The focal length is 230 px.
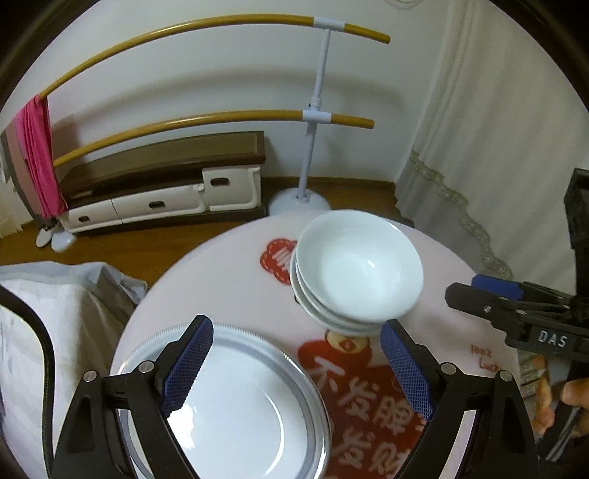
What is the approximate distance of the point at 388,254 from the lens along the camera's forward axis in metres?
0.216

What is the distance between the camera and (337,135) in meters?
1.137

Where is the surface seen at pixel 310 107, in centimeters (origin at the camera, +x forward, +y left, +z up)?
(76.6, -5.3, 58.1)

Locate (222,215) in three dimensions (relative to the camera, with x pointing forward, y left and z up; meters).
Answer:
(1.077, 0.368, 0.194)

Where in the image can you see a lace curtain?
(496, 147)

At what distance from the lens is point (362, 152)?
4.078 feet

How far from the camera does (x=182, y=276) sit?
10.20 inches

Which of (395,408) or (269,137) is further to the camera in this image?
(269,137)

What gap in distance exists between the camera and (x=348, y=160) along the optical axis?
128.8 cm

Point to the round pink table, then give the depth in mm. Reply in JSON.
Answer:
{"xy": [228, 280], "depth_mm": 262}

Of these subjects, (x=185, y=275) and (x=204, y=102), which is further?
(x=204, y=102)

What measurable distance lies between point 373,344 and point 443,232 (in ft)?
3.343

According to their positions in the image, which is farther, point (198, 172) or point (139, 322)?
point (198, 172)

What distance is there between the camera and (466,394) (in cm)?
4.9

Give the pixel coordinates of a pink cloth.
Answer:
(36, 154)

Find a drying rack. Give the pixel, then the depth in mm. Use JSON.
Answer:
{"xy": [312, 118], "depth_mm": 758}

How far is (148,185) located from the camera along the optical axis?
885 millimetres

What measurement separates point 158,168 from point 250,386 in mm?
1004

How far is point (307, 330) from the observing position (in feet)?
0.771

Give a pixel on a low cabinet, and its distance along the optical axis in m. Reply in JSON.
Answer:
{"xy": [165, 192], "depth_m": 0.888}

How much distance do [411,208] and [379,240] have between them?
1.155m

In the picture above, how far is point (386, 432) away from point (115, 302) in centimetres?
77.9
